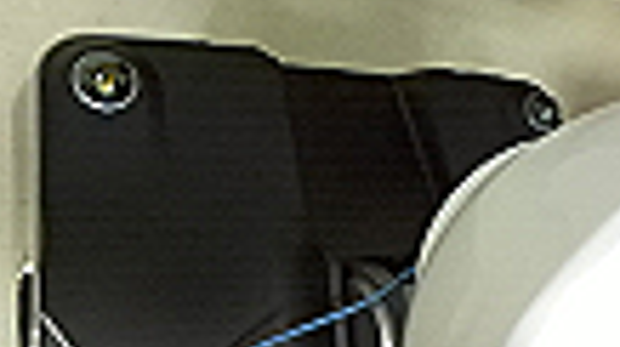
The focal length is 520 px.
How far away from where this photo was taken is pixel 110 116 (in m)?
0.46

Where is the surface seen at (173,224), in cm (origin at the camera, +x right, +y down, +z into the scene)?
(-11.7, 4.4, 44.6)

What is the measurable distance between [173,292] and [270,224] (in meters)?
0.10

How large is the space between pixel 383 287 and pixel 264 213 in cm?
13.5

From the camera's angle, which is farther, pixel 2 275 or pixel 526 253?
pixel 2 275

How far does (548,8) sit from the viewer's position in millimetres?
1228

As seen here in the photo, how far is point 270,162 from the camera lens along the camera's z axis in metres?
0.49

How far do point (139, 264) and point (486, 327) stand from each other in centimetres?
31.6

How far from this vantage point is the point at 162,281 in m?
0.43

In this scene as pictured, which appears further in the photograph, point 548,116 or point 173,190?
point 548,116

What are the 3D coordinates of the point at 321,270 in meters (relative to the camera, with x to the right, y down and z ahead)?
(0.010, 0.081, 0.431)

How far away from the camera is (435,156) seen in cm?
61.2

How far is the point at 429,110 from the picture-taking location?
0.62 meters

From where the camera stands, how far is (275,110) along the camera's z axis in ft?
1.70

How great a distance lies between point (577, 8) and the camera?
1.27 meters

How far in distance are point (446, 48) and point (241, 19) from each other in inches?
17.18

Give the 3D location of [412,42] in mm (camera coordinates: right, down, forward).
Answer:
(204, -260, 1028)

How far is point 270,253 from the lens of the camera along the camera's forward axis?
18.02 inches

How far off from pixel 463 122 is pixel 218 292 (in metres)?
0.37

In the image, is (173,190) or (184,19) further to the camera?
(184,19)

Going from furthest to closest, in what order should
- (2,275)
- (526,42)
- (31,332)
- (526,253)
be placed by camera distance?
(526,42) > (2,275) > (31,332) > (526,253)

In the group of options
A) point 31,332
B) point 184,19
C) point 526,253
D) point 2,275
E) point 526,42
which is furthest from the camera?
point 526,42

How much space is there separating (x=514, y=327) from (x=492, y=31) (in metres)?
1.09
